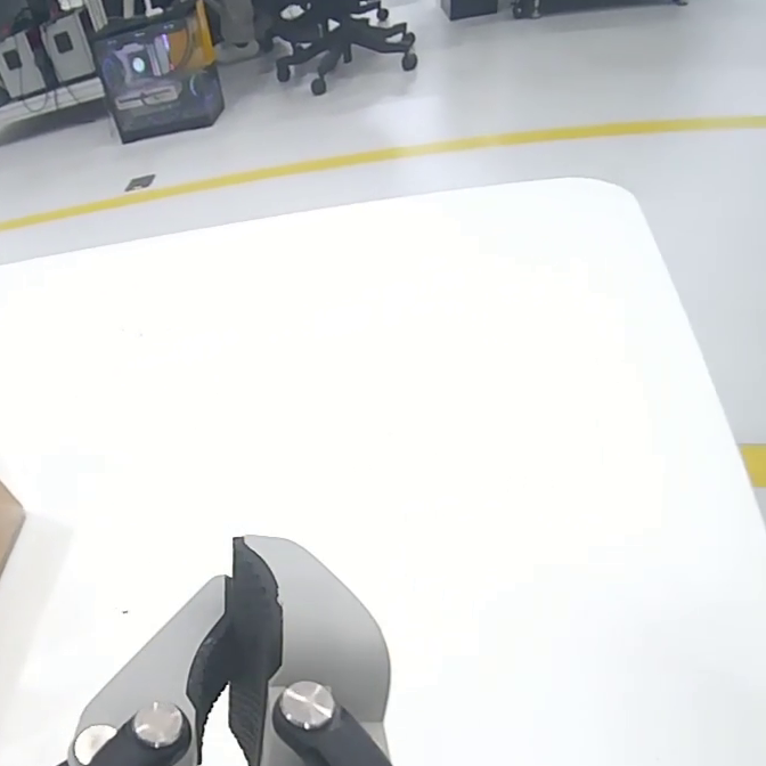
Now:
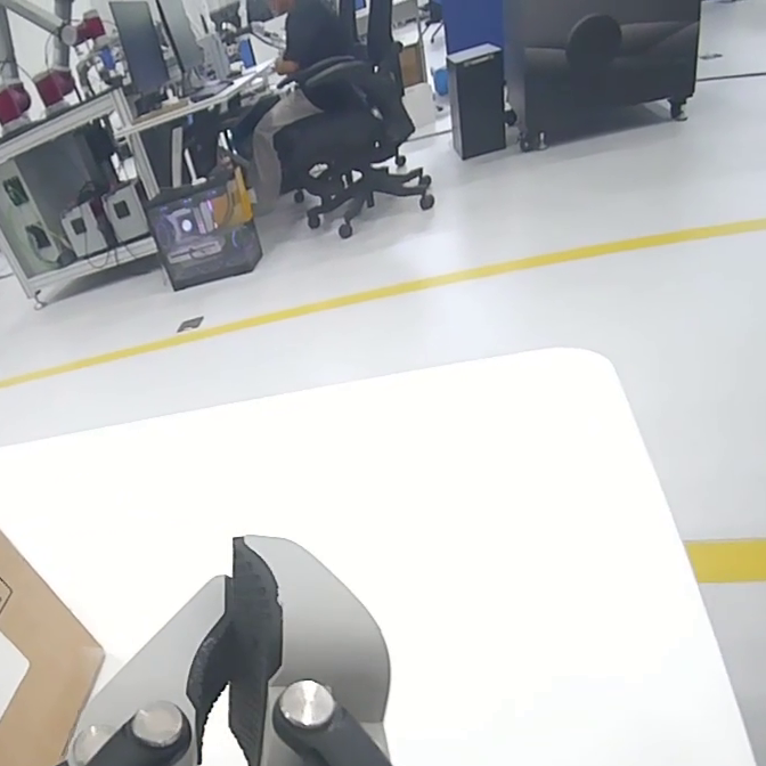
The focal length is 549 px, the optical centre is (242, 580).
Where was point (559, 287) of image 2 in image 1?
[546, 168]
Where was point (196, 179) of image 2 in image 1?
[151, 10]
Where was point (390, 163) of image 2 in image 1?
[371, 15]
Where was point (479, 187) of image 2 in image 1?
[466, 51]
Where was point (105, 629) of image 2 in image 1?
[25, 490]
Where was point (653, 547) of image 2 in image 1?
[688, 397]
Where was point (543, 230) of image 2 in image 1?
[534, 105]
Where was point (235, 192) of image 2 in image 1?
[196, 30]
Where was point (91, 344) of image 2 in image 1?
[26, 203]
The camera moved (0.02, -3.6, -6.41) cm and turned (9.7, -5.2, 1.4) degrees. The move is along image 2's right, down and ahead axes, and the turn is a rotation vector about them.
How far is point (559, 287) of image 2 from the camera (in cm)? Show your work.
Match in image 1: (546, 168)
Lens distortion: too large to triangulate
Depth by eye ≈ 169.0 cm
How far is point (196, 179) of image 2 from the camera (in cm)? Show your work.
Match in image 1: (151, 10)
Lens distortion: too large to triangulate
Depth by eye ≈ 264.5 cm
